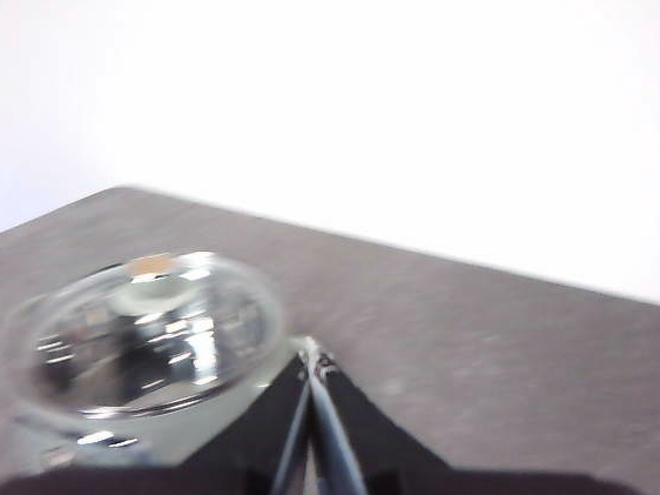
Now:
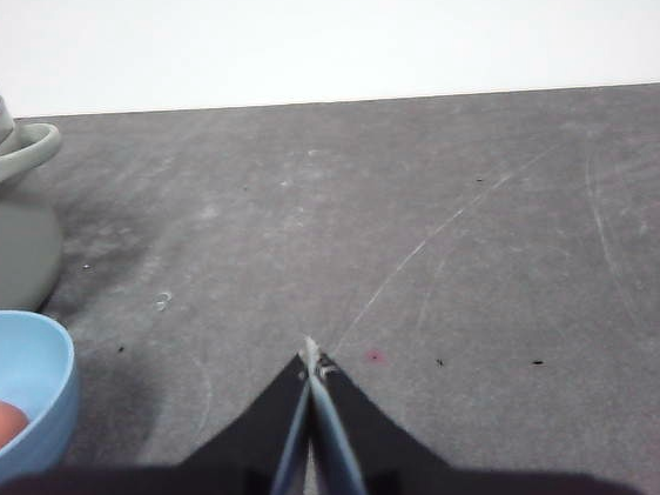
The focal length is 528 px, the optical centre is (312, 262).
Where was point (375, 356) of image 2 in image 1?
out of view
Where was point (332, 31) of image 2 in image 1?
[543, 217]
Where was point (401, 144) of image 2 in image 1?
[582, 354]
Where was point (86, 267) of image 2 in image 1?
hidden
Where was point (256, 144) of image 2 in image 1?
[448, 309]
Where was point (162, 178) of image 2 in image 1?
[366, 328]
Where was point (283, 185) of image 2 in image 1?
[465, 373]
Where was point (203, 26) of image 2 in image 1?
[427, 187]
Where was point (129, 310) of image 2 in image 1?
hidden
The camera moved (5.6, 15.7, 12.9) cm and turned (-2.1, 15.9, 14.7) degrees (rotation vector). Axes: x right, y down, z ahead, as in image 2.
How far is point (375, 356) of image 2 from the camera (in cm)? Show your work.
In image 1: out of view, so can't triangulate
Depth ≈ 31.1 cm
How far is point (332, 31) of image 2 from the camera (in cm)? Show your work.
In image 1: (543, 217)
Lens distortion: small
With the camera's turn undone = (543, 217) rotated by (2.1, -15.9, -14.7) degrees = (366, 166)
Disparity in y = 166 - 31 = 135 px
Pixels from centre = 166 - 262 = -96 px
Depth = (focal length · move down - pixels from centre · move ahead) / disparity = (528 · 15.7 - (-96) · 12.9) / 135 = (8289.6 - (-1238.4)) / 135 = 9528 / 135 = 70.6 cm
